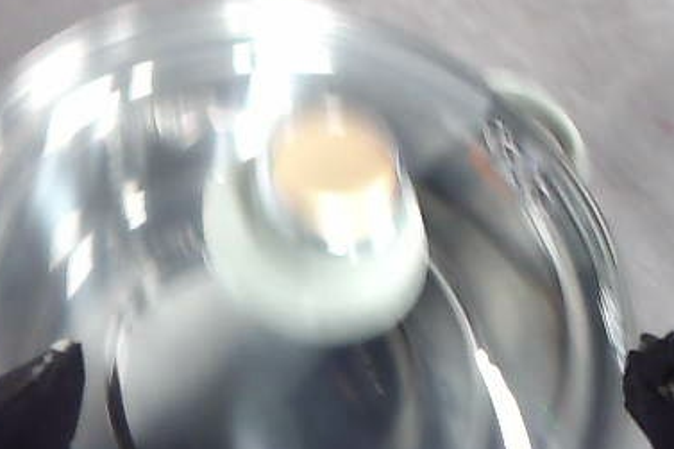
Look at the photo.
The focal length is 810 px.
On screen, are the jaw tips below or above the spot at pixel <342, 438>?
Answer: above
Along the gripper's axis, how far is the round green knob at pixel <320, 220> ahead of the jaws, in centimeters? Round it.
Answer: 9 cm
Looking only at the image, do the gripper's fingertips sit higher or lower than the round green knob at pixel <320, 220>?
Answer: lower
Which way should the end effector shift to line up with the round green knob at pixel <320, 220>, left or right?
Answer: left
